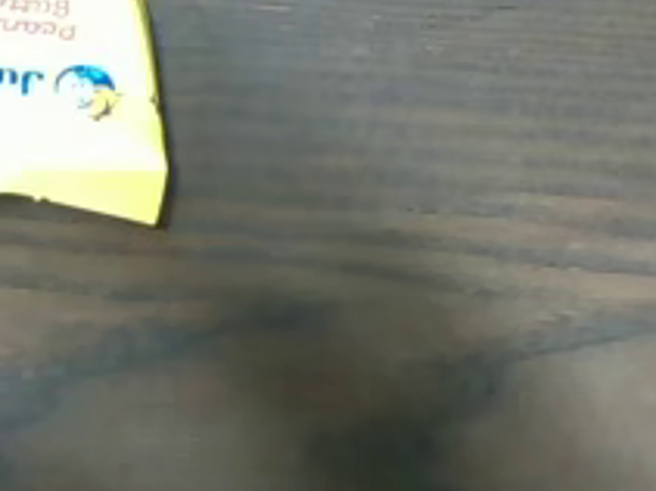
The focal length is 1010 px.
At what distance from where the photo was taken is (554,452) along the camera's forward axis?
8.12 inches

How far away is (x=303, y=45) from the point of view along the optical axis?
0.248m

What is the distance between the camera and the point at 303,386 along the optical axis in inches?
8.23

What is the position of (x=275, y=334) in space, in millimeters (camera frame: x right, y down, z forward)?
(-11, 19, 214)

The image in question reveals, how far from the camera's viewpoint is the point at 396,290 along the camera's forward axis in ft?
0.723

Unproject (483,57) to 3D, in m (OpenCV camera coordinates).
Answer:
(0.037, -0.045, 0.250)

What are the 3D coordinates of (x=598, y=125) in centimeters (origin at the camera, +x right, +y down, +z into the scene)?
(6.4, -2.8, 24.3)

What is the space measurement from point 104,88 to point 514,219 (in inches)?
3.70

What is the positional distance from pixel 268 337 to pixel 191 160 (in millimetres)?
46

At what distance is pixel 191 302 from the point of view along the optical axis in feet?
0.707

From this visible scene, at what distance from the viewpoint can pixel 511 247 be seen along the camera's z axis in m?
0.227

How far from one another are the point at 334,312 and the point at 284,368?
17 mm

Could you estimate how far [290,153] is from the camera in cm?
23.4

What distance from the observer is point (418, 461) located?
0.203 m

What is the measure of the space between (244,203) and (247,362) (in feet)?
0.123

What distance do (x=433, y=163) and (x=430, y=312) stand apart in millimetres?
37

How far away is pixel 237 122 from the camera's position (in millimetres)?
237

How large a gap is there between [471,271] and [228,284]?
0.053 metres
